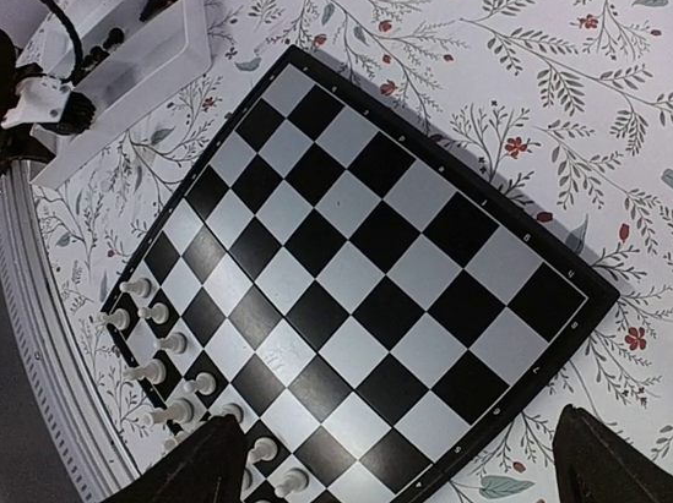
**How far sideways must you move the gripper to be aligned with the white pawn @ (296, 479), in m?**
Left 0.06 m.

**up or down, tool frame, gripper line to the white pawn @ (296, 479), how far
I need it in m.**
Down 0.15 m.

**Tell me how far the end effector's fingertips are from the board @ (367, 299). I need it in m.**
0.15 m.

**Is the gripper going to be short of the white pawn @ (296, 479) even after moving 0.045 m in the direction it points?**
Yep.

